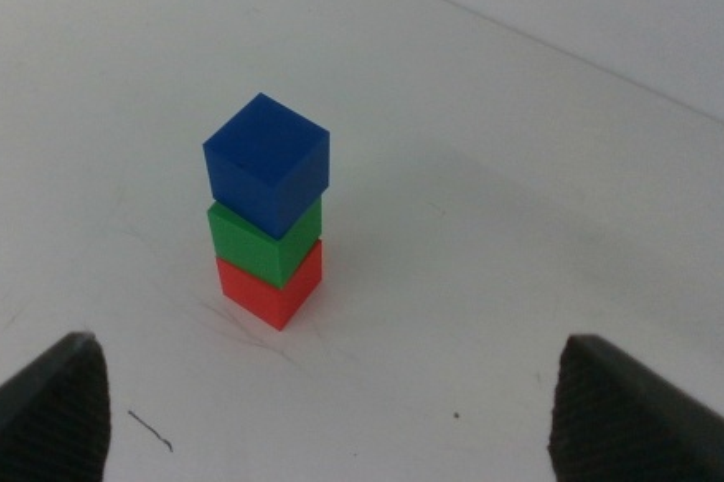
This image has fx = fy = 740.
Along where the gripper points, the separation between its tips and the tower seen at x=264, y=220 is 0.283 m.
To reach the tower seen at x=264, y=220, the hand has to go left.
